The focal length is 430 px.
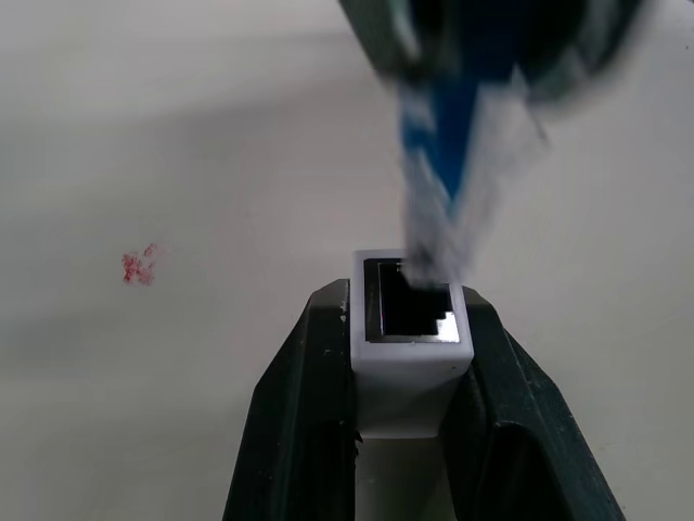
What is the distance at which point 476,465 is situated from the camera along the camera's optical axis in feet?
0.21

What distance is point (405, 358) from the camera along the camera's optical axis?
0.214ft

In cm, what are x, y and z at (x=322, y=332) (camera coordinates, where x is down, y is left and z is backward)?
(1.2, 0.4, -7.0)

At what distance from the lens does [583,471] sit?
0.184 ft

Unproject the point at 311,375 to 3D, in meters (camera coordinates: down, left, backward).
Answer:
(0.017, 0.005, -0.064)

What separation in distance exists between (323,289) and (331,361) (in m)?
0.02

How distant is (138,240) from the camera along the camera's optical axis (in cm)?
12.1

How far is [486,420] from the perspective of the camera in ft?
0.20

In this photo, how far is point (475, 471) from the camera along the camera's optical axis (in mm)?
63

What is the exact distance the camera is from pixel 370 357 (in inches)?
2.58

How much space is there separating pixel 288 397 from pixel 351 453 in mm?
13

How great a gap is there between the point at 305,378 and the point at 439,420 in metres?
0.03

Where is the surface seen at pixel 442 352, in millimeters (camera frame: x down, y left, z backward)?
(14, -15, -66)

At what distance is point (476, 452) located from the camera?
63 millimetres

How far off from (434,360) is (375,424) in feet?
0.07

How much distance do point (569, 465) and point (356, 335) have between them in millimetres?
34

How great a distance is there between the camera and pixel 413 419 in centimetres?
7.8
